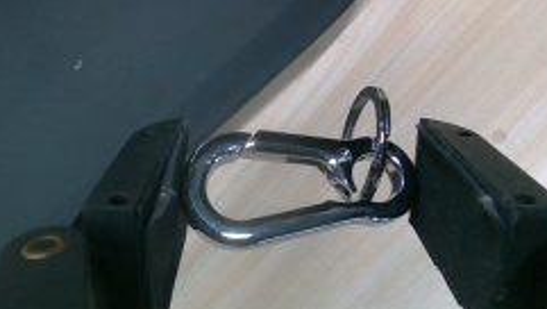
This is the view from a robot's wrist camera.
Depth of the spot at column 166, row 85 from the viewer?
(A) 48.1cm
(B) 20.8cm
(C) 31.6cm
B
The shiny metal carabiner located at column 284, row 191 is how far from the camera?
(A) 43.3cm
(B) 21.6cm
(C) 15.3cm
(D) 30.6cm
B
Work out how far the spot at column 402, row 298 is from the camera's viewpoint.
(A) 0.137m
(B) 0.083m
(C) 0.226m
C
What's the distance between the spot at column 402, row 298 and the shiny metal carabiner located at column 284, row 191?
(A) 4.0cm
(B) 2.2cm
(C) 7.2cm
C
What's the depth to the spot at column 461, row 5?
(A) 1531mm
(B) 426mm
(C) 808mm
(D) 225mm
D
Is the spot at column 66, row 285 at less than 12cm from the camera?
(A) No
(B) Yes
B
